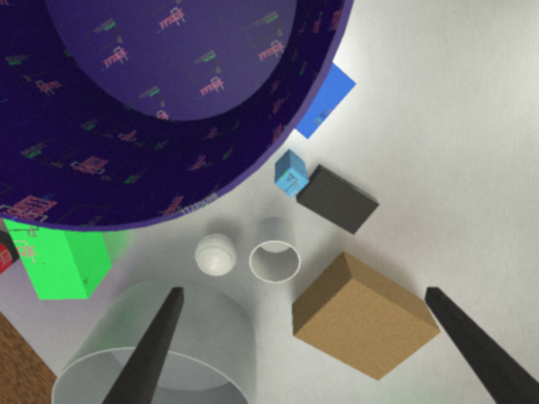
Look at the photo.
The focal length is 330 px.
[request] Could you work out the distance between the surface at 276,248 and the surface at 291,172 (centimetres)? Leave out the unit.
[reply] 11.5
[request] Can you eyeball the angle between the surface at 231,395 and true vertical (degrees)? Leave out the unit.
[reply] 5
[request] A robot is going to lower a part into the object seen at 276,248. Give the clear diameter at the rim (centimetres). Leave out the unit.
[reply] 4.5
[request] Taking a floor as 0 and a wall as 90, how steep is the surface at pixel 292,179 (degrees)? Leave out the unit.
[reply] 0
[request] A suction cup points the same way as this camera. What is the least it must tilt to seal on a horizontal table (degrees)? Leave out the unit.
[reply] 26
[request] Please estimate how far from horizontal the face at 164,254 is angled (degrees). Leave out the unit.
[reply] 0
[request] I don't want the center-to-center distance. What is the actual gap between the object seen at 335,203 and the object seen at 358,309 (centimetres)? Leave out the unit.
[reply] 2.8
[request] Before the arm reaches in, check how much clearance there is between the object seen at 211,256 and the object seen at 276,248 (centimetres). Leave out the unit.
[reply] 1.7
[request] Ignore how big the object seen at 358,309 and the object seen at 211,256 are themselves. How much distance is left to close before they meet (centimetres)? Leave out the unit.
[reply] 9.2
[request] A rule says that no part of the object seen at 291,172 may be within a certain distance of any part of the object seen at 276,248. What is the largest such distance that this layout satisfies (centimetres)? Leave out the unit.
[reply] 4.4
